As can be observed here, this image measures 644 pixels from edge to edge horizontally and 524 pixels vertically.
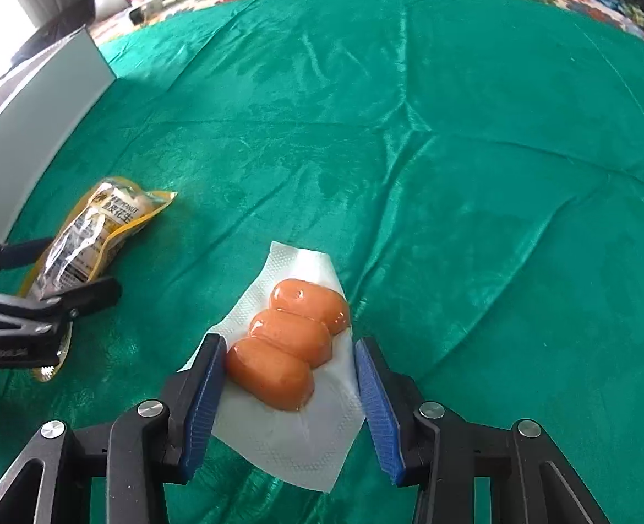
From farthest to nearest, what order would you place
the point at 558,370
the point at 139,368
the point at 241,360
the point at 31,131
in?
the point at 31,131 > the point at 139,368 > the point at 558,370 > the point at 241,360

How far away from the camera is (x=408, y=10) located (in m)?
0.33

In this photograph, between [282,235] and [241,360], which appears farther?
[282,235]

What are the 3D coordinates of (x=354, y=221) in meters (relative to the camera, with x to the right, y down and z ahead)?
(0.018, -0.023, 0.192)

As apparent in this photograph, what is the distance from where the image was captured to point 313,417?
0.368ft

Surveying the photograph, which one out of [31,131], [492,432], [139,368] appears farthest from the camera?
[31,131]

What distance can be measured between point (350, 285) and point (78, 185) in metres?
0.28

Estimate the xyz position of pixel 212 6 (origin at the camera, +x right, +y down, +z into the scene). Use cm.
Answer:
(-17.8, -44.5, 44.8)

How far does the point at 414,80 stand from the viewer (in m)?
0.25

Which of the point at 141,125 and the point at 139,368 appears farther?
the point at 141,125

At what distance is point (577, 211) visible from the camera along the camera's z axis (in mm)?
171

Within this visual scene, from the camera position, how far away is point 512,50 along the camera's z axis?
0.26 m

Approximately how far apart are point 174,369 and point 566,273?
0.22 metres

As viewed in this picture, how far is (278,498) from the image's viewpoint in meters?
0.13

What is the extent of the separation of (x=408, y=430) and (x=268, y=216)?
0.15 m

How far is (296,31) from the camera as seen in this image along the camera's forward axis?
0.33 m

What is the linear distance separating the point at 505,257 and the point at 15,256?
32.3 centimetres

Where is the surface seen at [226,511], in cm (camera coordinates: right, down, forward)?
(-4.2, 12.0, 12.6)

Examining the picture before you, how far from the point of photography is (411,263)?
0.17 meters

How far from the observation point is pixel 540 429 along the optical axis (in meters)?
0.07

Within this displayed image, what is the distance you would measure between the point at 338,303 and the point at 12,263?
0.24 m

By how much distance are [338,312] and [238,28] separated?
1.358 ft
